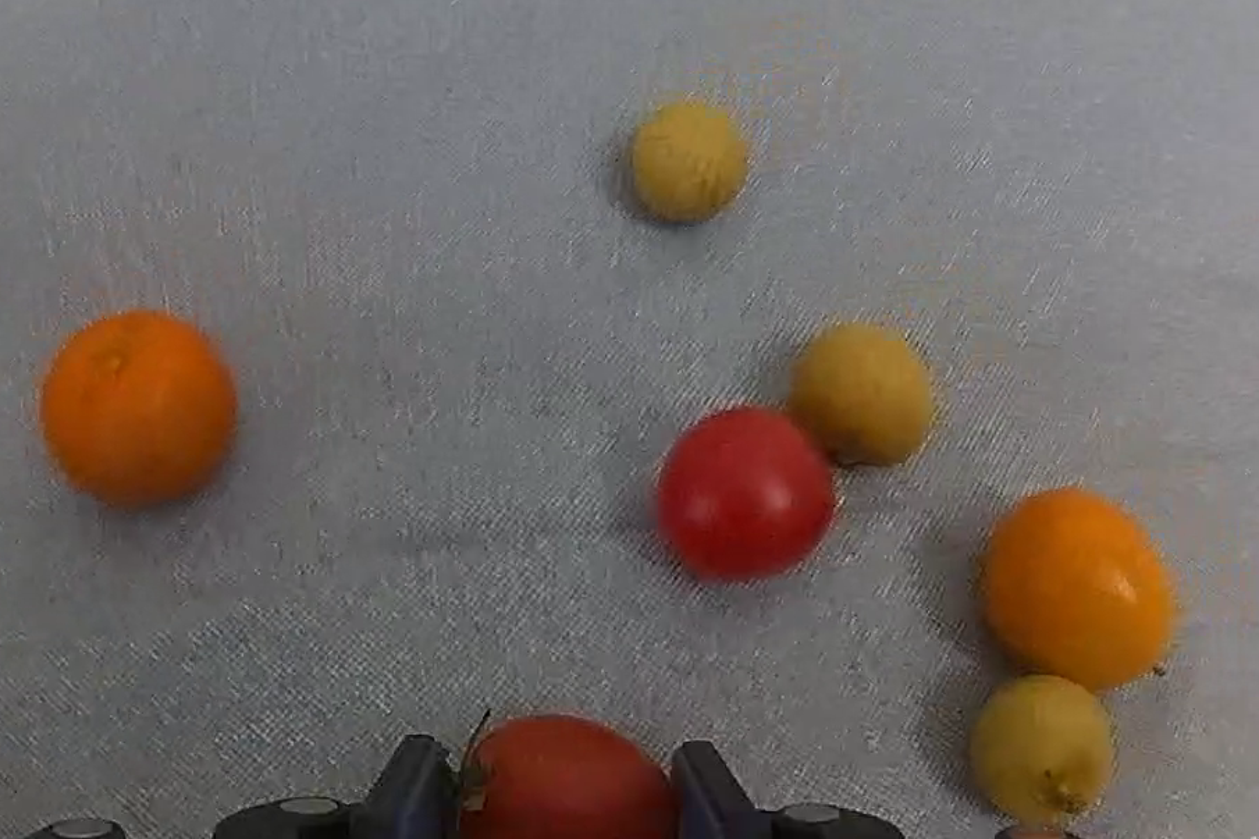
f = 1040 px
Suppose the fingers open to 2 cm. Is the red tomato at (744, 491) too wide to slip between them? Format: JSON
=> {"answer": true}
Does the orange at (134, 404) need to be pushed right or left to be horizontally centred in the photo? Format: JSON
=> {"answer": "right"}
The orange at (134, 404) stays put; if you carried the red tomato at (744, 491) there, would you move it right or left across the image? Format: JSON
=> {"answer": "left"}
